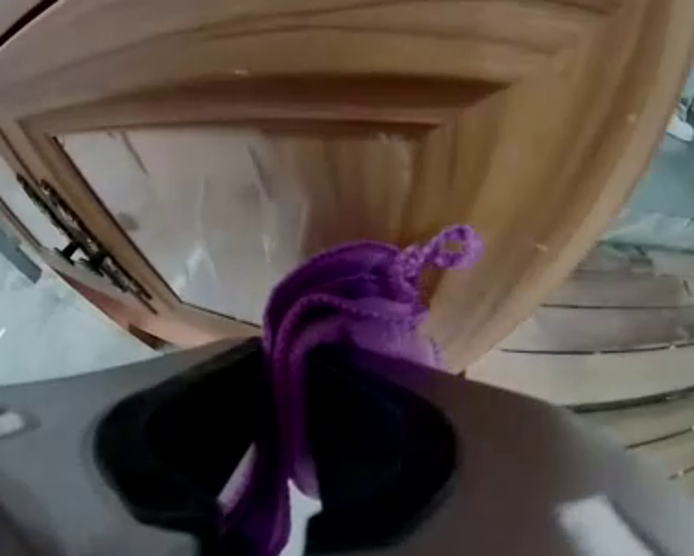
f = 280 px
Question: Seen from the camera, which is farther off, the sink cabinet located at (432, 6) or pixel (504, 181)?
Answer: pixel (504, 181)

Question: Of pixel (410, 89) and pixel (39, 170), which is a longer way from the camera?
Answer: pixel (39, 170)

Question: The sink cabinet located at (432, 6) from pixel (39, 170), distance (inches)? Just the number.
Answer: 8.8

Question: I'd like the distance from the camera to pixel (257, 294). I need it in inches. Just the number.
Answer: 7.0

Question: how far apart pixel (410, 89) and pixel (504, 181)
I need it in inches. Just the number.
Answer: 2.0

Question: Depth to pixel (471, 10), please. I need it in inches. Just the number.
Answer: 2.2

